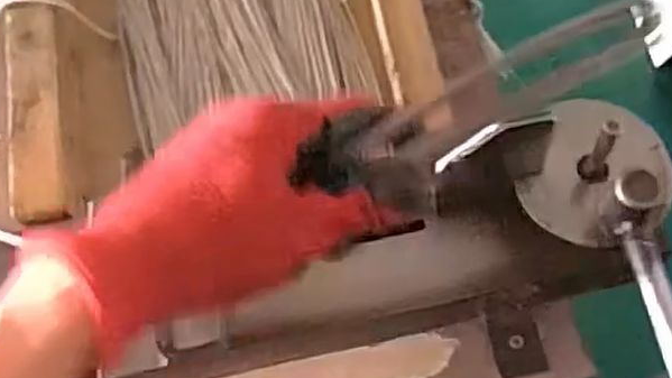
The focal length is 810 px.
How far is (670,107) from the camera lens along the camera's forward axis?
4.140ft

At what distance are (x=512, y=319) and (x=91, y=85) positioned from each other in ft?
1.059

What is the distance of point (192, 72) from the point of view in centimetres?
57.0

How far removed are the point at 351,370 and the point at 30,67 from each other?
0.276 metres

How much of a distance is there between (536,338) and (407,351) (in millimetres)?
79

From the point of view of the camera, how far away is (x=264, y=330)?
46.0 cm

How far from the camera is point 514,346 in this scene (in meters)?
0.491

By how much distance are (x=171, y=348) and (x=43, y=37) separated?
0.231 metres

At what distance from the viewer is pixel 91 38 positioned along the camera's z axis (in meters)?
0.570

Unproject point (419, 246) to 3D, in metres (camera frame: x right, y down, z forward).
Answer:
(0.051, 0.034, 0.486)

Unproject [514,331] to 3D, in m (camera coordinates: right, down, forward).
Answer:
(0.110, 0.087, 0.493)

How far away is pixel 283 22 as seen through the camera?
579mm

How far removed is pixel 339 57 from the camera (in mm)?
567

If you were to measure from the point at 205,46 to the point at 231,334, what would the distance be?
0.221 metres

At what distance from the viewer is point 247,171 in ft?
1.034

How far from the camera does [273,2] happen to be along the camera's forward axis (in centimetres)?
58.5

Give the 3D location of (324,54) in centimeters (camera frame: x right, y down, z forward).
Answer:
(-0.7, -9.5, 56.6)
